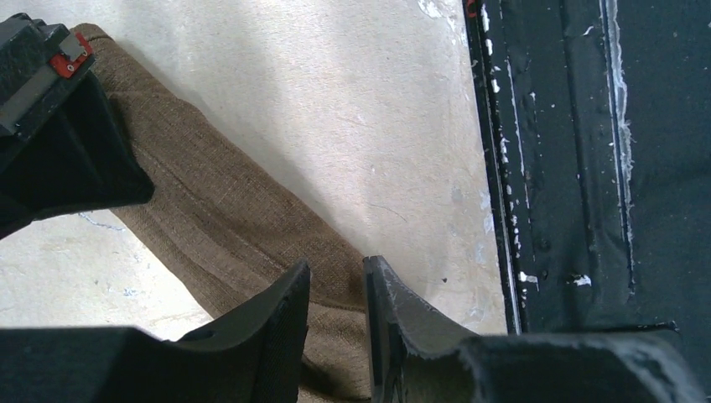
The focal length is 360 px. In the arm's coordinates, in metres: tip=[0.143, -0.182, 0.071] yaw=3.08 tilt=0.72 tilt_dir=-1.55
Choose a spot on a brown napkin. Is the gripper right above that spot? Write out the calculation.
Brown napkin: at (225, 226)
Spot straight below the gripper: (355, 235)
Error right in the picture ≈ -0.070 m
Error up in the picture ≈ 0.007 m
Picture right, in the arm's axes = (cos(yaw), sin(yaw)) = (cos(3.08), sin(3.08)) = (-0.998, 0.062)
Picture up, in the arm's axes = (-sin(yaw), cos(yaw)) = (-0.062, -0.998)
Move = error right * picture right + error up * picture up = -0.070 * (-0.998, 0.062) + 0.007 * (-0.062, -0.998) = (0.069, -0.011) m
New position = tip + move = (0.143, -0.182) + (0.069, -0.011) = (0.212, -0.193) m
Distance to move = sqrt(0.069^2 + (-0.011)^2) = 0.070 m
Lined up (within 0.02 m)? 0.070 >= 0.02, so no
